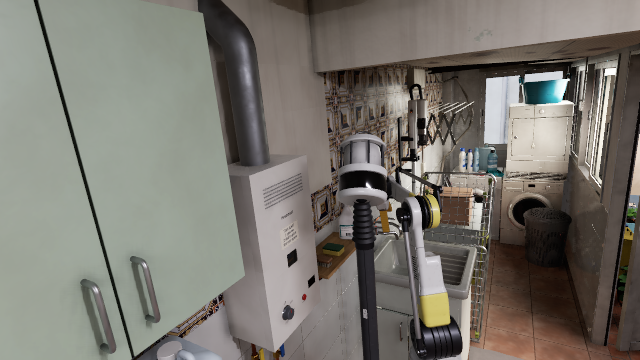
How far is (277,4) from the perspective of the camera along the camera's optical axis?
1.384 m

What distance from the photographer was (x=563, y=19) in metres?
1.140

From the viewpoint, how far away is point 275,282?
3.641 ft

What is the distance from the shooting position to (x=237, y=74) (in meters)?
1.037

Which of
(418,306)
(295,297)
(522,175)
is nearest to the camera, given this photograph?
(418,306)

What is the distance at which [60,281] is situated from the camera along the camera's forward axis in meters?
0.494

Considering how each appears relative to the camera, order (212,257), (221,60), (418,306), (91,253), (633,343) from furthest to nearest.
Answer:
(633,343)
(221,60)
(418,306)
(212,257)
(91,253)

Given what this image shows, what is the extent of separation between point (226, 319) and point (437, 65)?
10.530 feet

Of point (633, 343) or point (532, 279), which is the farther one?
point (532, 279)

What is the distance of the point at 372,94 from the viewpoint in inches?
92.70

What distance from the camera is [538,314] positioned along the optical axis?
2.884 metres

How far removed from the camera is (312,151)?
66.32 inches

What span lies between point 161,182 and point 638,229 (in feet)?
9.447

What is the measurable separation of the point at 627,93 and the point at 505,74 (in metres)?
2.562

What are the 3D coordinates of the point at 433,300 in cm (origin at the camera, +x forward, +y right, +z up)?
(95.9, 32.8, -34.8)

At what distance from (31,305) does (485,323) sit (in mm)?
3166

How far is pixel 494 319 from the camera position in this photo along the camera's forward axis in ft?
9.424

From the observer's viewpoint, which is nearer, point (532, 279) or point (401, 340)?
point (401, 340)

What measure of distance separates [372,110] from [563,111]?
253.0 cm

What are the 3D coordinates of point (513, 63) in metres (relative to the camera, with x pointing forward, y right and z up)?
(3.392, 1.978, 1.191)

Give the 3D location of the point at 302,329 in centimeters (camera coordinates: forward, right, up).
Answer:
(168.0, -8.9, -75.7)

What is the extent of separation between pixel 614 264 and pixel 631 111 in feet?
3.472
